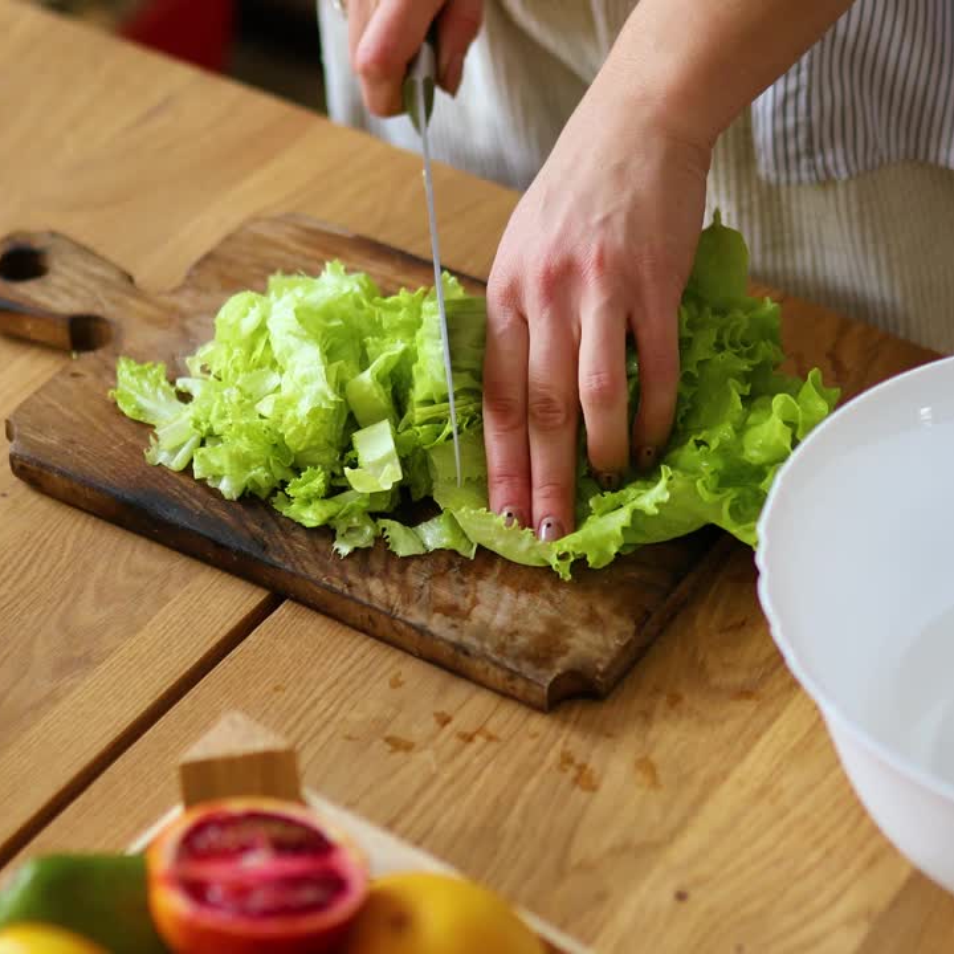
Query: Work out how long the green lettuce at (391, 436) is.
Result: approx. 29.6 centimeters
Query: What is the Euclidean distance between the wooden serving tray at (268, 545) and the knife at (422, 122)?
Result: approx. 20.0 centimeters
